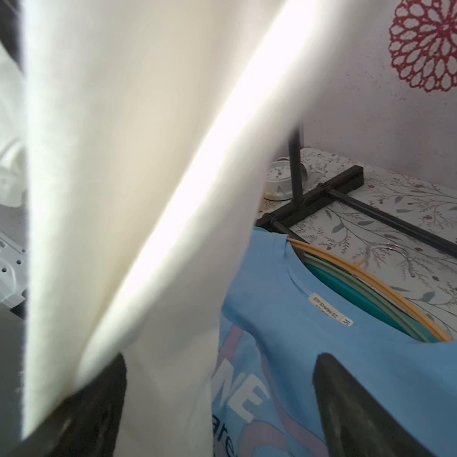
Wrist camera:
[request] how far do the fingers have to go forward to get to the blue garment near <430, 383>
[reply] About 2.5 in, forward only.
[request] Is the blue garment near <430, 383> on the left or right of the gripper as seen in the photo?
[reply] Right, I think.
